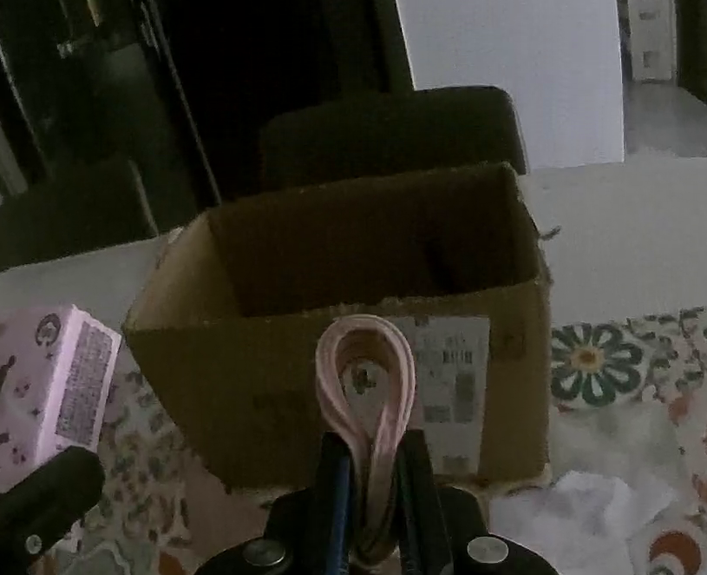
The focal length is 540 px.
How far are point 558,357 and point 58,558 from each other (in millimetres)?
427

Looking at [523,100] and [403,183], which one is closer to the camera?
[403,183]

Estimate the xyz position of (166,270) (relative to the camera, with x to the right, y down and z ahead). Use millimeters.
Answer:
(-124, -12, 342)

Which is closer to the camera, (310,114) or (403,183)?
(403,183)

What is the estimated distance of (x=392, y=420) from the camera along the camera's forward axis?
0.373 ft

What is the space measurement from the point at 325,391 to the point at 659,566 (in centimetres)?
25.6

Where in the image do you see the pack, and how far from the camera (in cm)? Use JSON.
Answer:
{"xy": [34, 395], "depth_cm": 13.2}

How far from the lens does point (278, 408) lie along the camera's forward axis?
0.298m

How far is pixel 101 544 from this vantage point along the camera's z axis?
341 mm

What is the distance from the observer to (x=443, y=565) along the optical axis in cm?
7.2

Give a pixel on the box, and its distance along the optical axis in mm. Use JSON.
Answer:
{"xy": [346, 265], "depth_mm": 406}

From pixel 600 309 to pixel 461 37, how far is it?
3.625 feet

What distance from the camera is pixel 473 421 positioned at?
0.933 ft

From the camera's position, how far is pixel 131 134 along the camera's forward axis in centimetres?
169.8

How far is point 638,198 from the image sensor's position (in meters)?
0.551

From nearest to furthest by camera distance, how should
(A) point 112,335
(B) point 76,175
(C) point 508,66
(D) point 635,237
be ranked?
(A) point 112,335 < (D) point 635,237 < (B) point 76,175 < (C) point 508,66

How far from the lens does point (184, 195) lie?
71.73 inches

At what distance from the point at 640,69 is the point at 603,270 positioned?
3324 millimetres

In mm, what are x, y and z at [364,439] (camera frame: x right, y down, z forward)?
(2, 33, 112)
